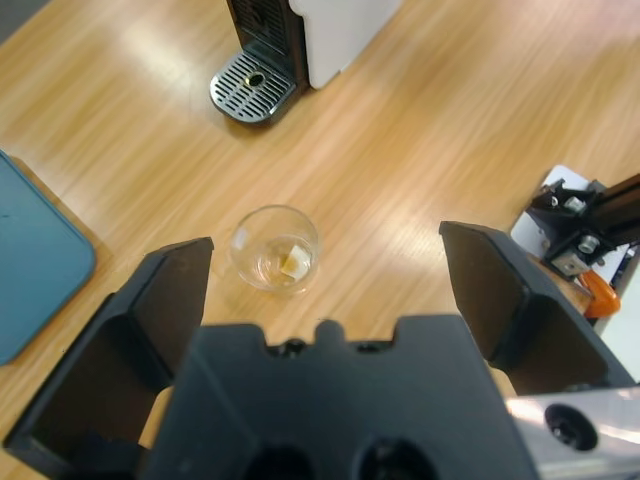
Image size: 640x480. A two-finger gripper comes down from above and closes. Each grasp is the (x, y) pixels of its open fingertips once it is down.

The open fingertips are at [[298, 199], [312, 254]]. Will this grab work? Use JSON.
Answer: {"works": true}

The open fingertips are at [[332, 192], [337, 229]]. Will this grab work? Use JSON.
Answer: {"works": false, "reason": "misses"}

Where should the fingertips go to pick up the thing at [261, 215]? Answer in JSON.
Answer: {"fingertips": [[230, 232], [315, 210]]}

